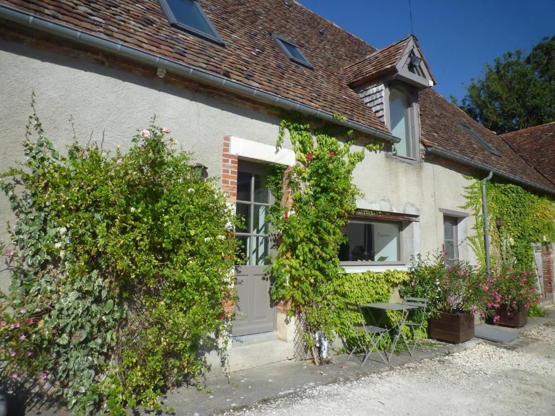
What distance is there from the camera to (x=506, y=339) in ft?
22.7

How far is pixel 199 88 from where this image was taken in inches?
186

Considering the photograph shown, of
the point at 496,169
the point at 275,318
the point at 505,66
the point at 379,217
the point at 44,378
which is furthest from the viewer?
the point at 505,66

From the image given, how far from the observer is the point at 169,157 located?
4.18 meters

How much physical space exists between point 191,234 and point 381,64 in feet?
17.4

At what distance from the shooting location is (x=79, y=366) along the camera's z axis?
338cm

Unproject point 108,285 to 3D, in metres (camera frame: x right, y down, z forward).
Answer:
(-1.55, 0.71, 3.53)

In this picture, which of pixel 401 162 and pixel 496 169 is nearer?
pixel 401 162

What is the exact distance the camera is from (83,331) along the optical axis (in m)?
3.40

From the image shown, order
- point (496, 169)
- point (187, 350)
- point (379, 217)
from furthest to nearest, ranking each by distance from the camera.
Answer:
point (496, 169), point (379, 217), point (187, 350)

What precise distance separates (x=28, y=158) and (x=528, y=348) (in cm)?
770

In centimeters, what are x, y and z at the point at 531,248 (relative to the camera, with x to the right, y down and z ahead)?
(677, 109, 1027)

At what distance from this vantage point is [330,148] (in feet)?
19.2

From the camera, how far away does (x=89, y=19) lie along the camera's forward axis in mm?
4191

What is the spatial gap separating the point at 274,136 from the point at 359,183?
5.72 feet

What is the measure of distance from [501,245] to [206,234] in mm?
8110

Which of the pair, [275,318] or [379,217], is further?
[379,217]

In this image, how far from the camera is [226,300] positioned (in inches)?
173

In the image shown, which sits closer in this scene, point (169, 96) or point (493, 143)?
point (169, 96)

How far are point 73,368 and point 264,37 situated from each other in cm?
609

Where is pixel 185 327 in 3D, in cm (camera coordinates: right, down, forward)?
(-89, 115, 370)

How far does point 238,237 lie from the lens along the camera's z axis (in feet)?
16.9

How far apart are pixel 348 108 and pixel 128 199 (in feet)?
14.0
